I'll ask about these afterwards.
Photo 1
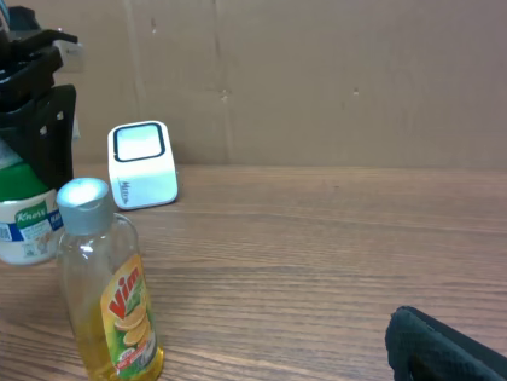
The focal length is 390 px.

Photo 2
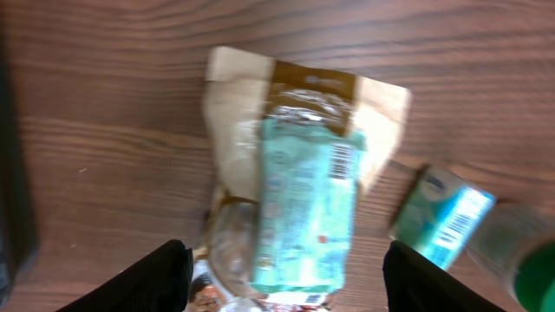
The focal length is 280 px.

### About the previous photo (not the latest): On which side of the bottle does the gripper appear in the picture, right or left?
right

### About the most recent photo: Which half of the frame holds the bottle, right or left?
right

